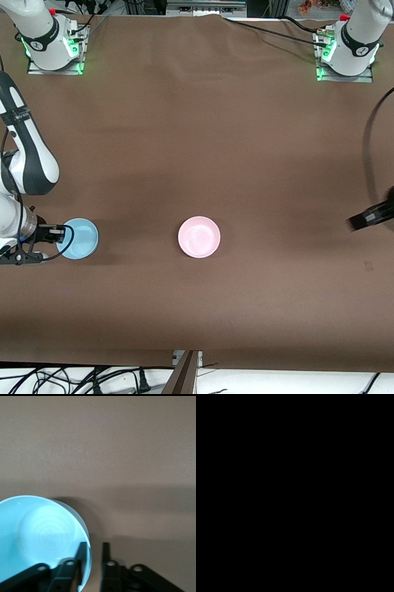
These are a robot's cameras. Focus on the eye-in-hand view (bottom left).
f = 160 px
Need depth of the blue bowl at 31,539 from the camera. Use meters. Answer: about 0.20 meters
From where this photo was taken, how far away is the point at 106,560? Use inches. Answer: about 5 inches
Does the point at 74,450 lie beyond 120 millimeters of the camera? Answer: yep
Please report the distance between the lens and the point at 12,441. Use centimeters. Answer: about 19 centimeters
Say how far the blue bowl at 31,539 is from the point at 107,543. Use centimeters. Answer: about 10 centimeters
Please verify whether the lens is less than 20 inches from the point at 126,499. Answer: yep
